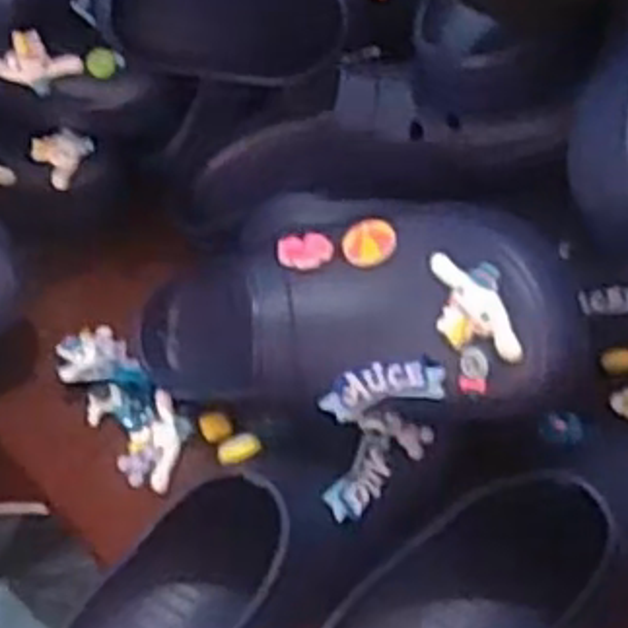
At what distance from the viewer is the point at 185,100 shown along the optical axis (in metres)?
0.775

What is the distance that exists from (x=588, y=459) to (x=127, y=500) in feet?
0.896

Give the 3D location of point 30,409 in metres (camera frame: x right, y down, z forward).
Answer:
(-0.178, 0.060, 0.704)

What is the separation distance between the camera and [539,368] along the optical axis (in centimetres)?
53.9

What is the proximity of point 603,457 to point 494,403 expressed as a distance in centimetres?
11.3

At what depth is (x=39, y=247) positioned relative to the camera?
758mm

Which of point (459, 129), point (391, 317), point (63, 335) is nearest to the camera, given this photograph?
point (391, 317)

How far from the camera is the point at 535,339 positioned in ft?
1.770

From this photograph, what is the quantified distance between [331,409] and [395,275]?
0.075 meters

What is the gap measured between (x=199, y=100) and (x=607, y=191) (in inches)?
12.71

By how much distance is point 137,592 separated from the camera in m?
0.617

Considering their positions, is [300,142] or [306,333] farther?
[300,142]

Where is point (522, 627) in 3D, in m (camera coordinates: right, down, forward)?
(0.107, 0.161, 0.598)

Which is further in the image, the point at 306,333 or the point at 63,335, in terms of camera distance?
the point at 63,335

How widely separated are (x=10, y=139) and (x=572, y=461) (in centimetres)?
41.9

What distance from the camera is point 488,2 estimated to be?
0.632m

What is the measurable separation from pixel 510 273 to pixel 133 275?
1.020 feet

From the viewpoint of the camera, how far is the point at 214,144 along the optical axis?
0.790 metres

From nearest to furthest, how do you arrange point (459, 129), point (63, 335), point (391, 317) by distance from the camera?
1. point (391, 317)
2. point (459, 129)
3. point (63, 335)

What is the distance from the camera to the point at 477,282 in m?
0.550

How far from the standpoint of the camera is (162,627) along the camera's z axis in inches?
23.94

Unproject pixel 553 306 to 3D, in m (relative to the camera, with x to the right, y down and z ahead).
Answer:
(0.114, -0.004, 0.547)

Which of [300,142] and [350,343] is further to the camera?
[300,142]
